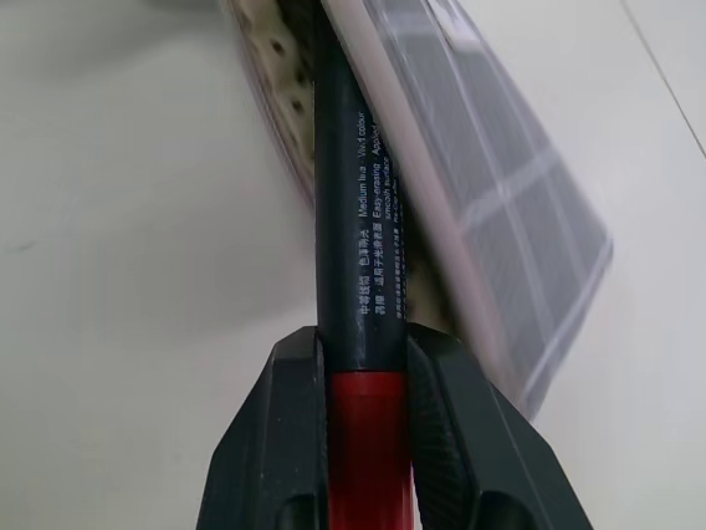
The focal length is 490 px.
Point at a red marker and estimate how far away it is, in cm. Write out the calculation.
Location: (358, 193)
Endpoints: (317, 287), (404, 285)
Size in pixels = √((404 - 317)² + (287 - 285)²) = 87 px
Physical size ≈ 1.6 cm
Depth = focal length × physical size / size in pixels = 490 × 1.6 / 87 = 9.0 cm
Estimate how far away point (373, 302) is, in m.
0.09
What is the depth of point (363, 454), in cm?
8.3
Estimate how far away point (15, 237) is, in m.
0.13
